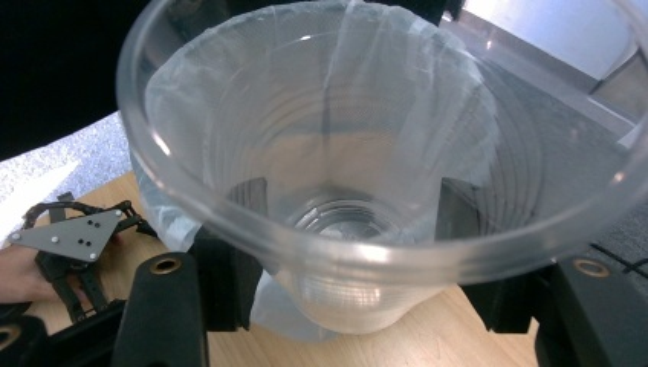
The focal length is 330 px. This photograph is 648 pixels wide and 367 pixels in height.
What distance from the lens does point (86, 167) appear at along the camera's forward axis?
53.08 inches

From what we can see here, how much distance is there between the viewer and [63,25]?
940 millimetres

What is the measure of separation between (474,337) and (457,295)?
0.155 feet

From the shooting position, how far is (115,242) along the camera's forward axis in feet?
1.52

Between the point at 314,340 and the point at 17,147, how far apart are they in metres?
1.27

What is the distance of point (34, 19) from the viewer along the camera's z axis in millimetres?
890

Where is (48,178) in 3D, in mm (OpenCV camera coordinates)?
(-1109, -25, 1329)

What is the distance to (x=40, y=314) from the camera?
1.361ft

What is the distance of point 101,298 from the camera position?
0.37 meters

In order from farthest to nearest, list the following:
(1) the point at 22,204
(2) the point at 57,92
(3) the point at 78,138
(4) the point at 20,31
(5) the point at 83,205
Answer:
(3) the point at 78,138, (1) the point at 22,204, (2) the point at 57,92, (4) the point at 20,31, (5) the point at 83,205

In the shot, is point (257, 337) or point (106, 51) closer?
point (257, 337)

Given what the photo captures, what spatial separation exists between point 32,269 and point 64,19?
0.90 meters

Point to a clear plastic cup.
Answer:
[367, 199]

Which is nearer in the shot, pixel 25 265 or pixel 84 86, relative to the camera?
pixel 25 265

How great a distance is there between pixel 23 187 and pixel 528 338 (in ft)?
5.62

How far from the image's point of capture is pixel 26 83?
981mm

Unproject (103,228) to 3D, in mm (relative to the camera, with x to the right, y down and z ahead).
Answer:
(-231, 47, 347)

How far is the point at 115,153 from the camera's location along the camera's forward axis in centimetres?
138.1
